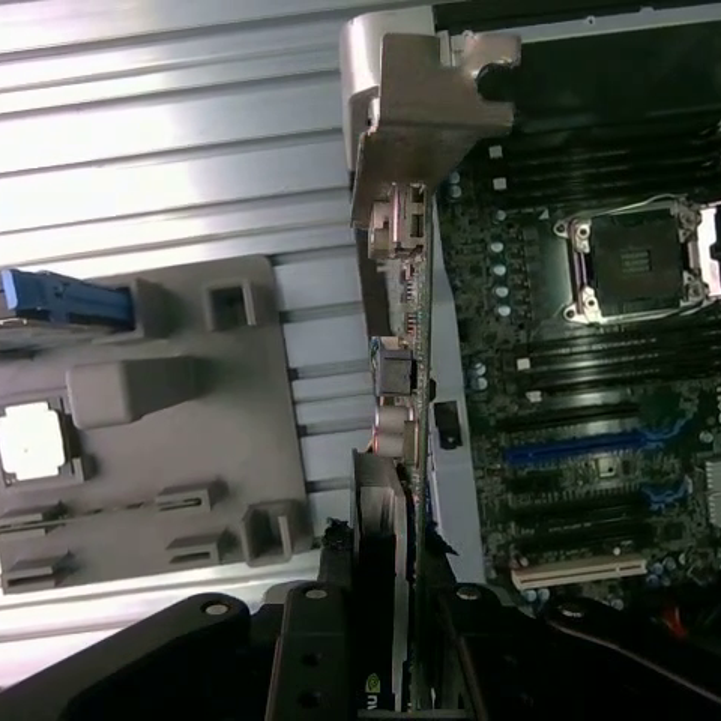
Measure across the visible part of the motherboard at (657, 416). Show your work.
Real size ≈ 30.3 cm
Endpoints: (634, 127), (672, 585)
Size in the image = √((672 − 634)² + (585 − 127)²) = 460 px
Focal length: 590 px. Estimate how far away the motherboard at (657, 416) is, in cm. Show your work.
Distance = focal length × real size ÷ size in the image = 590 × 30.3 ÷ 460 = 38.9 cm
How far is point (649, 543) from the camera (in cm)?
39.4
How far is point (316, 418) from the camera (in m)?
0.411
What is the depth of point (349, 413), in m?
0.411
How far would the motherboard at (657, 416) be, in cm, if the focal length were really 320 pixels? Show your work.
Distance = focal length × real size ÷ size in the image = 320 × 30.3 ÷ 460 = 21.1 cm
